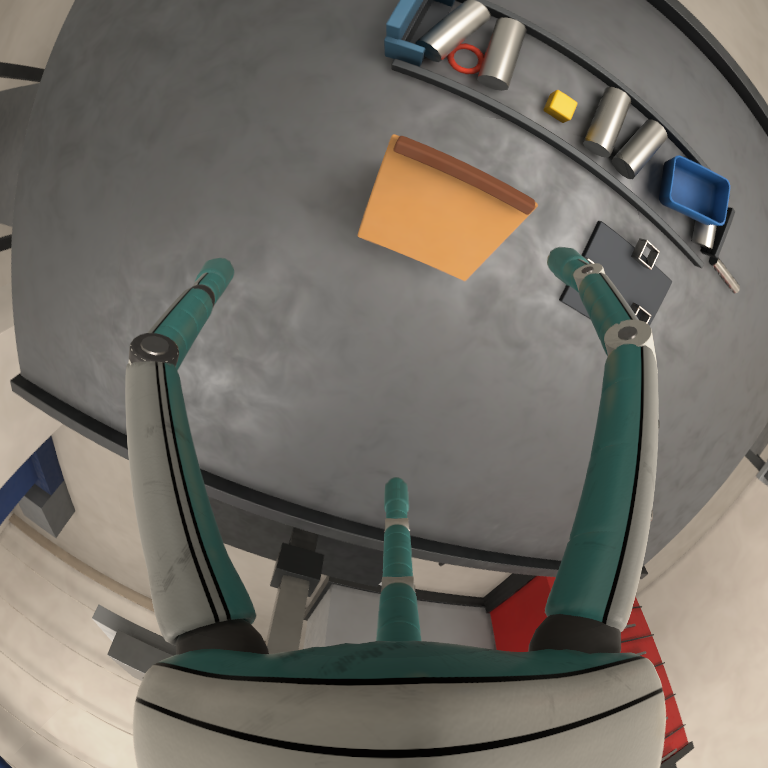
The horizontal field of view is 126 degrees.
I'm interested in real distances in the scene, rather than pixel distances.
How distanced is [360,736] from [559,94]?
46.9 cm

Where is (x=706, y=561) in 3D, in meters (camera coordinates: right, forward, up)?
(2.900, 1.873, -1.596)

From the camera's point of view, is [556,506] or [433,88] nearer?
[433,88]

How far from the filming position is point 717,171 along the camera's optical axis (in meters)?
0.280

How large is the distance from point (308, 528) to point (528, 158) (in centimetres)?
64.2

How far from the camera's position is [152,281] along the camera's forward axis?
390 millimetres

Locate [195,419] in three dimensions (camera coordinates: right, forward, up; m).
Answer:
(-0.299, 0.496, -0.056)

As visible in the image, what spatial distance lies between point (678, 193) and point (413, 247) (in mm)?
397

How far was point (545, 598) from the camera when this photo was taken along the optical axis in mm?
1630

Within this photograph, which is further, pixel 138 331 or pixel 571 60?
pixel 138 331

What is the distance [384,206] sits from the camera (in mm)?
251

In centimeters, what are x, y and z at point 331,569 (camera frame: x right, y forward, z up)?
(-27.8, 165.2, -98.1)

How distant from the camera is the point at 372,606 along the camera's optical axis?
73.25 inches

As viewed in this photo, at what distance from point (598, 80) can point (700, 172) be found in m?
0.179

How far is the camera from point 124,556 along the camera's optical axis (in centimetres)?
215.7

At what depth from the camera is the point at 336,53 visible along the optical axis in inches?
10.35

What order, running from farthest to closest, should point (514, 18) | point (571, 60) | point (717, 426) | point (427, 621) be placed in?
1. point (427, 621)
2. point (717, 426)
3. point (571, 60)
4. point (514, 18)

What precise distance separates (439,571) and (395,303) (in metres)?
2.027

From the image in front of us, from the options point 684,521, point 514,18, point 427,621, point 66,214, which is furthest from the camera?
point 427,621

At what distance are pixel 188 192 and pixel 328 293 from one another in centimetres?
22.6

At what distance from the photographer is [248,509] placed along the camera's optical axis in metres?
0.548

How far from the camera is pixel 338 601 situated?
1.812m

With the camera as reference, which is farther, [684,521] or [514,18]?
[684,521]
